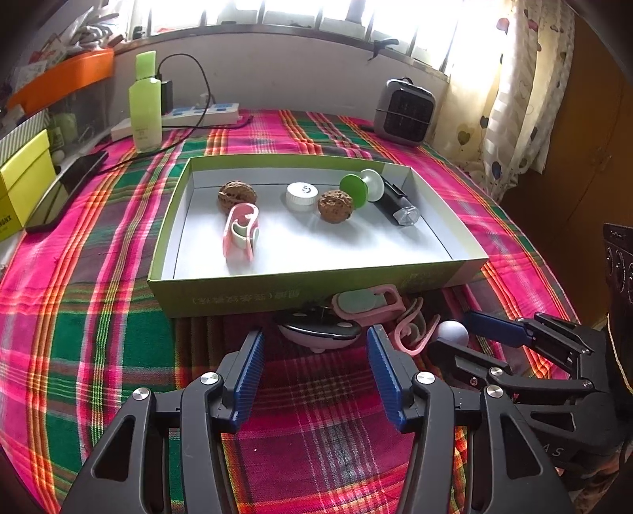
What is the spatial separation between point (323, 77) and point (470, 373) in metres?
0.659

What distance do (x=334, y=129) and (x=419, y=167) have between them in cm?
17.5

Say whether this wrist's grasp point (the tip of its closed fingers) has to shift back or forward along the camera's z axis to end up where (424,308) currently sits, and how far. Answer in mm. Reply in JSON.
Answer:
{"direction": "forward", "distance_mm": 37}

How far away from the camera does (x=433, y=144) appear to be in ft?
2.167

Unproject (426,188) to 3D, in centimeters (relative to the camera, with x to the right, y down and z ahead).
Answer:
(11.8, -8.6, 23.3)

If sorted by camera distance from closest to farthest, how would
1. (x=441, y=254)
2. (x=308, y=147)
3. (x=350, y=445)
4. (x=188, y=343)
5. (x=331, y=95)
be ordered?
(x=350, y=445) → (x=188, y=343) → (x=441, y=254) → (x=308, y=147) → (x=331, y=95)

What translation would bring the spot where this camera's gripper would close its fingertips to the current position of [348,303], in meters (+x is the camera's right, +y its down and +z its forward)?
(0.018, -0.015, 0.004)

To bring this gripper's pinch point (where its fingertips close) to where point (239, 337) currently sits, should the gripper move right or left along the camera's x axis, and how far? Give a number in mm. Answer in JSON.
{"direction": "left", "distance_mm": 44}

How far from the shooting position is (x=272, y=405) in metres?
0.110

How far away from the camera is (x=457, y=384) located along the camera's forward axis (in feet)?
0.425

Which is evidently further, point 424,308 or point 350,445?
point 424,308

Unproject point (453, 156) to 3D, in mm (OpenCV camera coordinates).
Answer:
(437, -360, 630)

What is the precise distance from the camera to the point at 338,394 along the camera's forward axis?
11.9 centimetres

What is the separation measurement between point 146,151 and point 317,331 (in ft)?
1.154

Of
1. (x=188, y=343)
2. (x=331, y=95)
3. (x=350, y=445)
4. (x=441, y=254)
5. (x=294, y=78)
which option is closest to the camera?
(x=350, y=445)

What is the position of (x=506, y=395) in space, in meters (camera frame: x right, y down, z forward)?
(0.064, 0.043, 0.055)

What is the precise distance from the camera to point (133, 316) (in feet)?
0.397

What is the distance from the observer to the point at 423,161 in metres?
0.394

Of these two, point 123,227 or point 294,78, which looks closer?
point 123,227

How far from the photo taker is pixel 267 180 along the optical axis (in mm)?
226

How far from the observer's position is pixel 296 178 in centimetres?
23.3

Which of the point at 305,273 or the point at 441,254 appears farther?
the point at 441,254

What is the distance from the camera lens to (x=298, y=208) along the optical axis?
7.96 inches

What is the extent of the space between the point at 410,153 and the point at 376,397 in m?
0.437

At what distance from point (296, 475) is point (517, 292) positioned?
271 mm

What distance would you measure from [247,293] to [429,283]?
0.126 metres

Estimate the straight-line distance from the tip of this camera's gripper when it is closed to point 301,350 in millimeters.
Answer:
14
